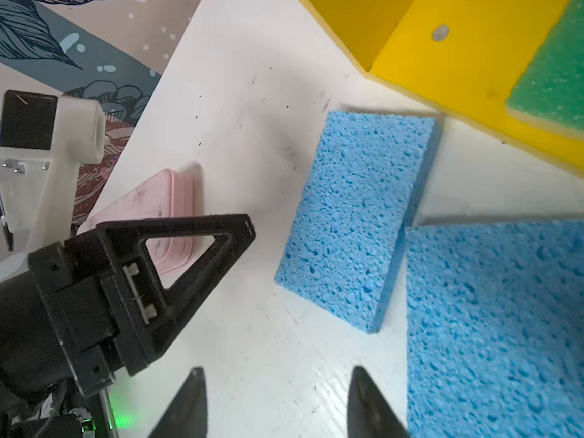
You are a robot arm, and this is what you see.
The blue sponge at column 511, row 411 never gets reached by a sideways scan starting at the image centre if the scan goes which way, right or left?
left

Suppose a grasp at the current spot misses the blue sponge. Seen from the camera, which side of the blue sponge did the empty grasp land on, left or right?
left

